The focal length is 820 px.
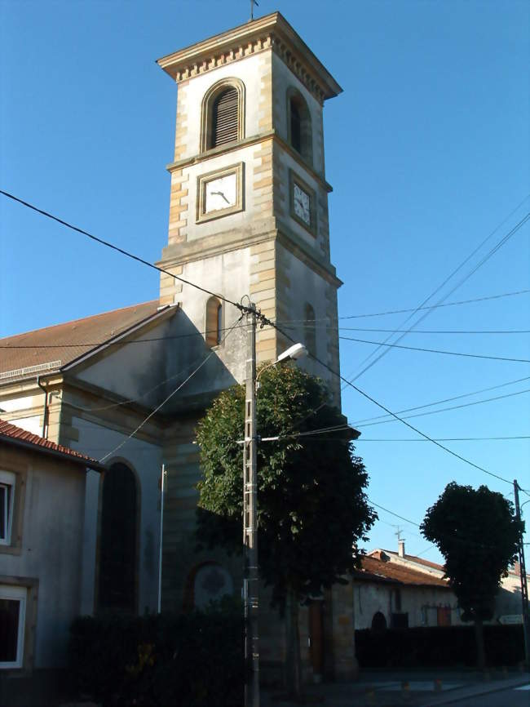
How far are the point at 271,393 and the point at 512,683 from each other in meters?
13.4

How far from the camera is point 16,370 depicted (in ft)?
76.5

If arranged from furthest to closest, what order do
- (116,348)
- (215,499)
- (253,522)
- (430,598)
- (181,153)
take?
(430,598)
(181,153)
(116,348)
(215,499)
(253,522)

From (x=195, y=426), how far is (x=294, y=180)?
1006cm

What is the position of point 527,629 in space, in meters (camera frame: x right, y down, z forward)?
(10.17, 10.64, 31.62)

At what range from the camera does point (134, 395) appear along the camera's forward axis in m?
25.0

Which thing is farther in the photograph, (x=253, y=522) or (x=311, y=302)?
(x=311, y=302)

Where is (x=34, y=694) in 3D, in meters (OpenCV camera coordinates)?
(-4.59, 6.79, 16.31)

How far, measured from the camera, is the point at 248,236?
27.2 meters

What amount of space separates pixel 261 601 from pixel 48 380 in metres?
8.27

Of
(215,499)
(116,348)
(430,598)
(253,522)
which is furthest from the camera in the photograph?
(430,598)

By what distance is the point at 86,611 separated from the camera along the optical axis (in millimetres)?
21438

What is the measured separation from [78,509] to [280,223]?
12.7 meters

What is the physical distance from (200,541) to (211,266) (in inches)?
399

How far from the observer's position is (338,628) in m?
25.2

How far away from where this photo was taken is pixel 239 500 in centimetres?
1945

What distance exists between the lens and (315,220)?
99.9ft

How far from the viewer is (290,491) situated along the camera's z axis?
18938mm

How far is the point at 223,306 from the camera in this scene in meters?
27.1

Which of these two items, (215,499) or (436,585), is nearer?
(215,499)

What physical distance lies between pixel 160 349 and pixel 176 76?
1248 centimetres

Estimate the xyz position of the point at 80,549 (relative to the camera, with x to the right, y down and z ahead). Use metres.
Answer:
(-4.09, 4.34, 18.11)
